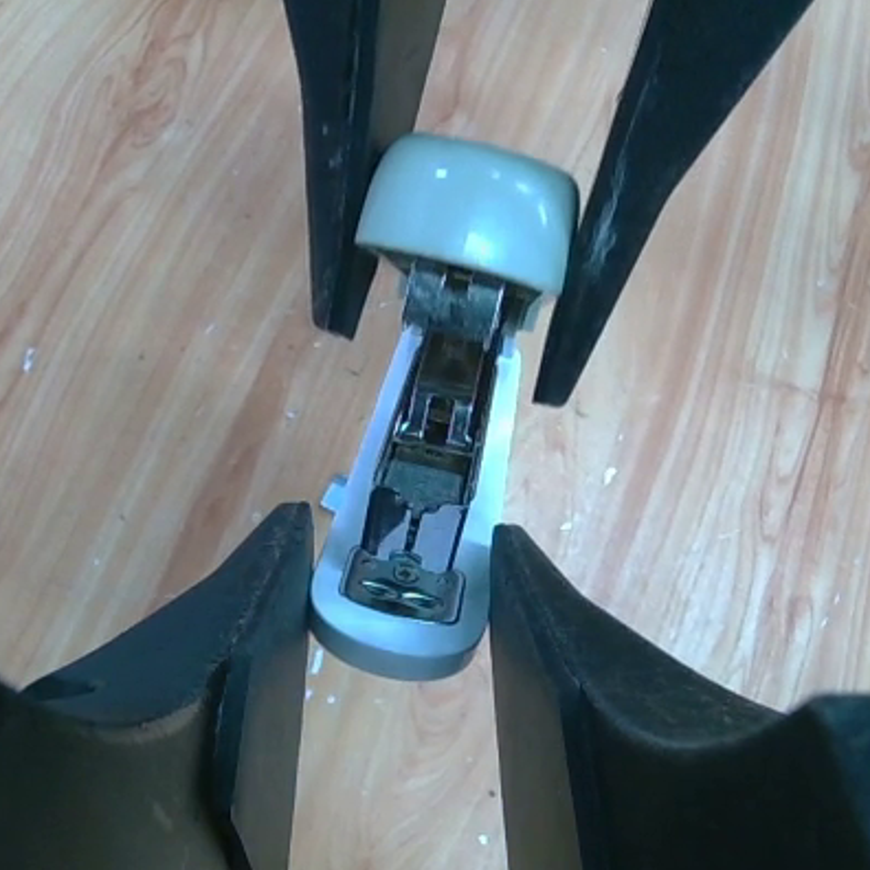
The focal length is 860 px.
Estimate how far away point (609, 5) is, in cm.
39.0
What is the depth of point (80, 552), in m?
0.29
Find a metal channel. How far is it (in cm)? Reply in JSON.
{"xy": [429, 444], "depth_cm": 14.0}
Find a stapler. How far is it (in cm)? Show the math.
Location: (420, 532)
Edges: (388, 678), (481, 143)
Size in the image = √((481 − 388)² + (678 − 143)²) = 543 px
Actual size ≈ 8.0 cm
Depth = focal length × actual size / size in the image = 860 × 8.0 / 543 = 12.7 cm
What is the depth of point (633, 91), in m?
0.10
